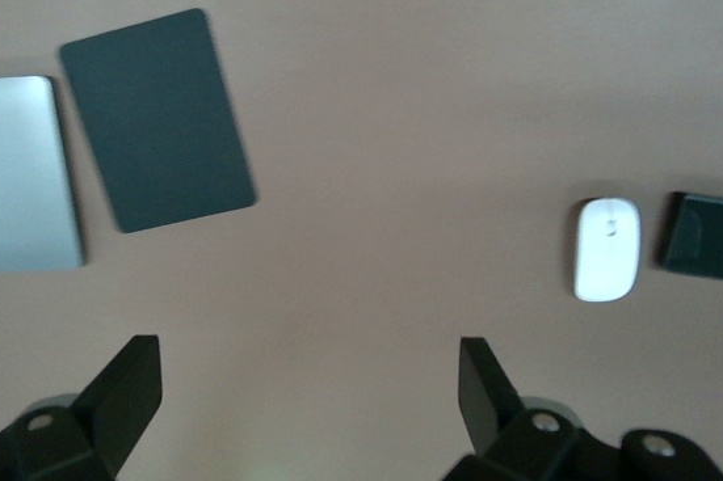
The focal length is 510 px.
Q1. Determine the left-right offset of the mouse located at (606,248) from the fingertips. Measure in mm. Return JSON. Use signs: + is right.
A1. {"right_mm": 277}

